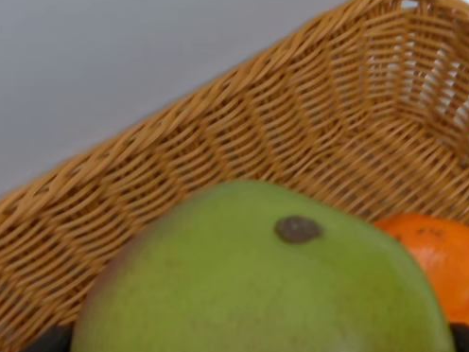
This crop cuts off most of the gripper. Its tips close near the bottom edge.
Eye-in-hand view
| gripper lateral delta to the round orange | 0.071 m right. |
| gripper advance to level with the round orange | 0.071 m. |
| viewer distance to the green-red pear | 0.085 m. |
